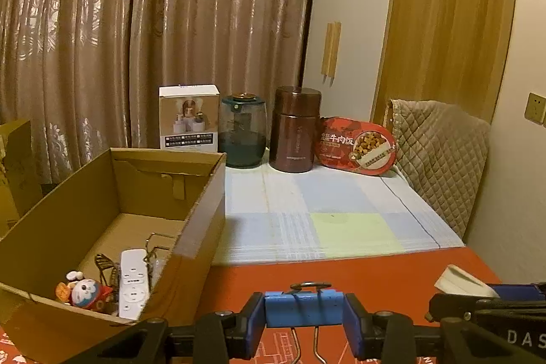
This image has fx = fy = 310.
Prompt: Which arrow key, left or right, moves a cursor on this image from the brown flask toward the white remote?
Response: left

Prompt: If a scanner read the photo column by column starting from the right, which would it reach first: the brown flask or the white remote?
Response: the brown flask

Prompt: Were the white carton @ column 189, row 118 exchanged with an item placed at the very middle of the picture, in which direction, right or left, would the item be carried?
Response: left

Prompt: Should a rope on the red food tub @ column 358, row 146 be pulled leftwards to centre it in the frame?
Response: yes

